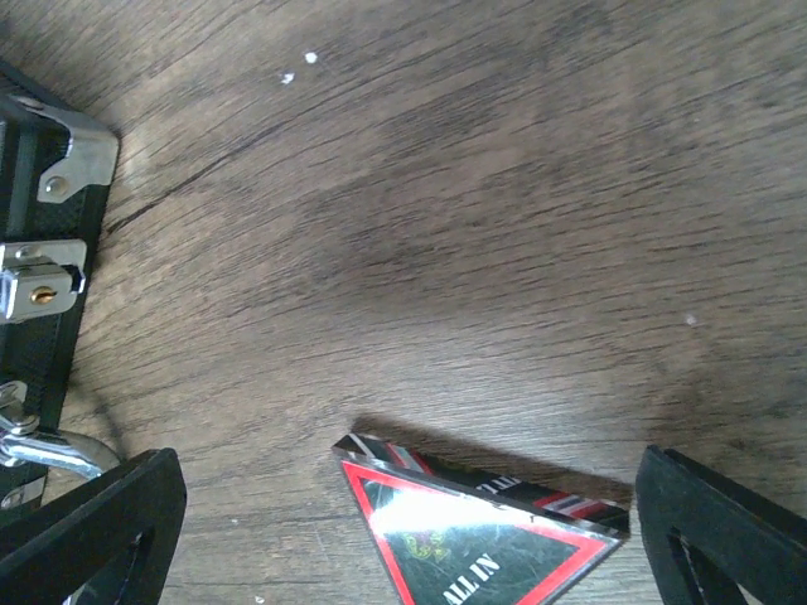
1. Consider two statements: the red-black triangle is to the right of the silver latch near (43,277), and the red-black triangle is to the left of the silver latch. Which statement fails, the second claim or the first claim?
the second claim
2. If a bug swapped left and right in a detector, which object would it wrongly call the left one, the red-black triangle or the silver latch?
the red-black triangle
